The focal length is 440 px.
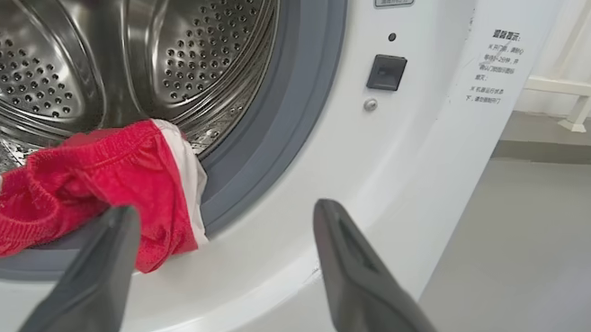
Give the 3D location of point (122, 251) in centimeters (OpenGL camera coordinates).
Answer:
(-3.6, -1.8, -8.8)

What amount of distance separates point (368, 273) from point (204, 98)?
562mm

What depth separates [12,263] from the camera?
272 mm

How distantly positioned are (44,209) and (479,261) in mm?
924

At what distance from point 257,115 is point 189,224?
0.281 feet

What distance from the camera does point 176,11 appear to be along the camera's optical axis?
1.817 ft

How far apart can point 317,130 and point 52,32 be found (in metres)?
0.428

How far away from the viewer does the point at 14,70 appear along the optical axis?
54.3 centimetres

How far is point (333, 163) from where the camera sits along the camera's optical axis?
1.032ft

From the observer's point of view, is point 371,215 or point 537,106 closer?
point 371,215

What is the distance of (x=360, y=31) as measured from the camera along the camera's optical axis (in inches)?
10.67

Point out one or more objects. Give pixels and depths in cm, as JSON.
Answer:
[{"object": "steel drum", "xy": [25, 31], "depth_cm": 52.4}]

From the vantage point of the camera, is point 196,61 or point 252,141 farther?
point 196,61

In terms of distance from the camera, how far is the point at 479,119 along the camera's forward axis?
0.312 meters

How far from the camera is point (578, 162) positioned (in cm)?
165.3

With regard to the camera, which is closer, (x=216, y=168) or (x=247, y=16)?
(x=216, y=168)

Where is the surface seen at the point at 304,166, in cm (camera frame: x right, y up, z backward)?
(0.6, -0.1, -31.0)

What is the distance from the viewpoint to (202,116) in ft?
2.040
